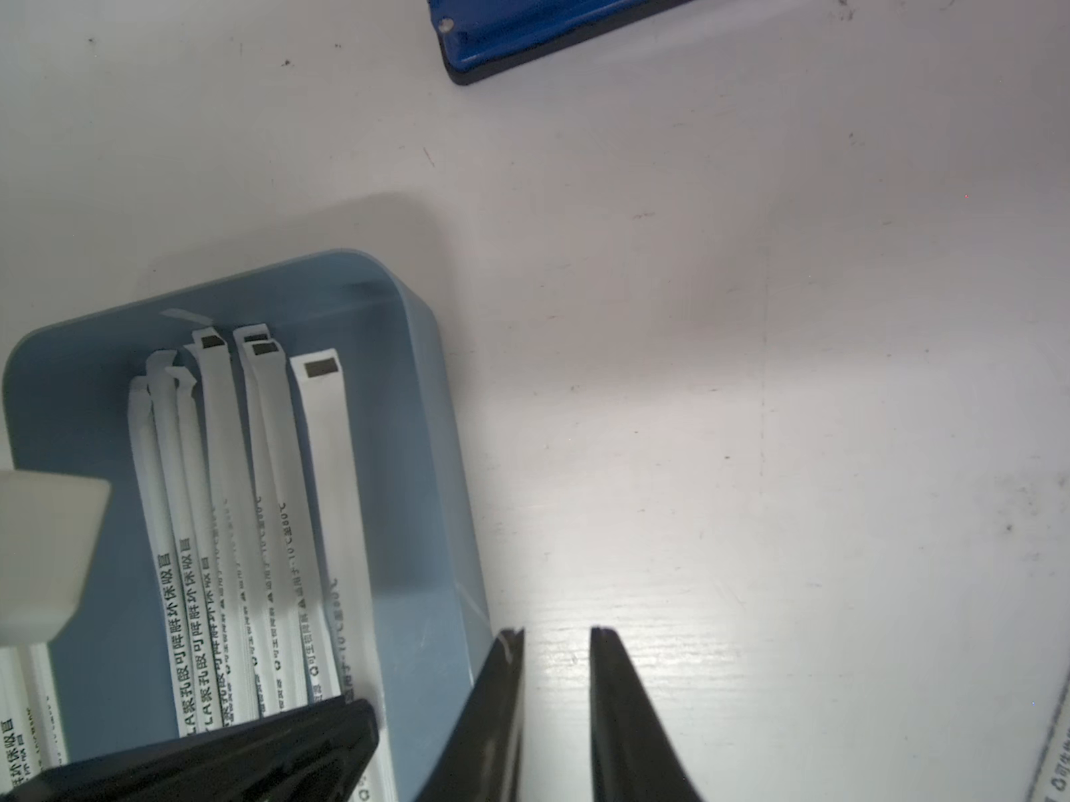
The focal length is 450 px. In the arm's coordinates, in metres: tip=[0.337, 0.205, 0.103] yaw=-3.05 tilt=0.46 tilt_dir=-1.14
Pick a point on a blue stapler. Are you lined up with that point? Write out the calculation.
Blue stapler: at (527, 35)
Where the gripper would land: (581, 522)
Error right in the image ≈ -0.023 m
Error up in the image ≈ 0.180 m
Image right, in the arm's axes = (cos(yaw), sin(yaw)) = (cos(-3.05), sin(-3.05)) = (-0.996, -0.091)
Image up, in the arm's axes = (-sin(yaw), cos(yaw)) = (0.091, -0.996)
Move = error right * image right + error up * image up = -0.023 * (-0.996, -0.091) + 0.180 * (0.091, -0.996) = (0.039, -0.177) m
New position = tip + move = (0.337, 0.205) + (0.039, -0.177) = (0.376, 0.028) m
Length of the move = sqrt(0.039^2 + (-0.177)^2) = 0.181 m
Lined up (within 0.02 m)? 0.181 >= 0.02, so no
